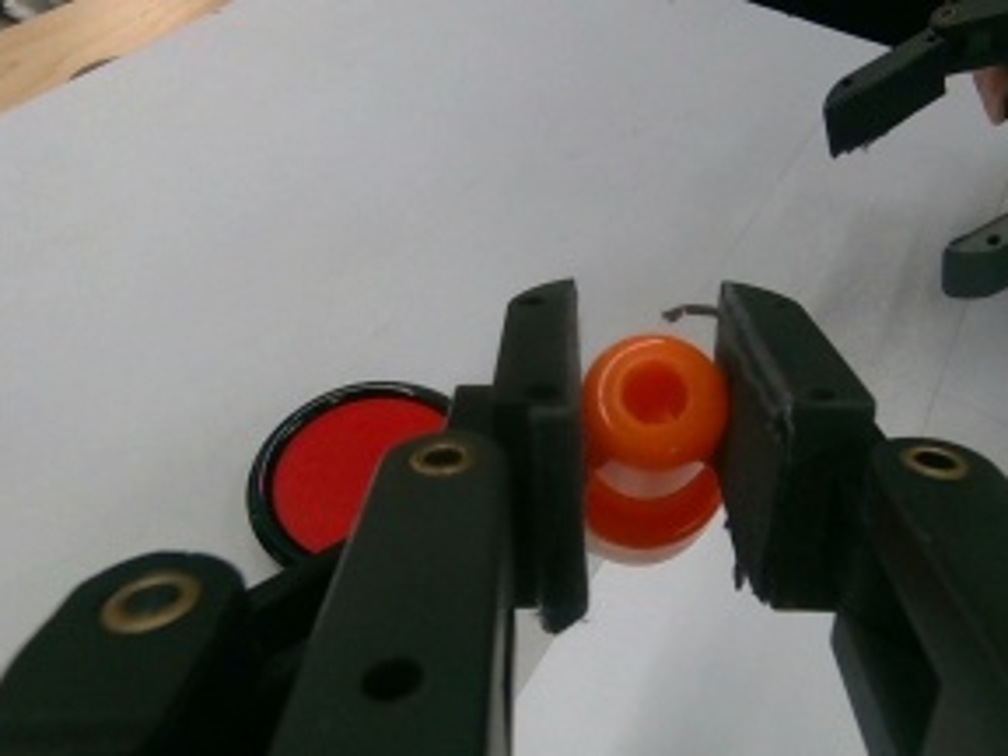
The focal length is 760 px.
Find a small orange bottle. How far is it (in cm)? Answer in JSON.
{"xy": [652, 397], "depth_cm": 10.7}
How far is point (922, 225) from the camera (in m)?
0.330
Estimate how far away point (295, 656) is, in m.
0.070
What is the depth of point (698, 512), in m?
0.110
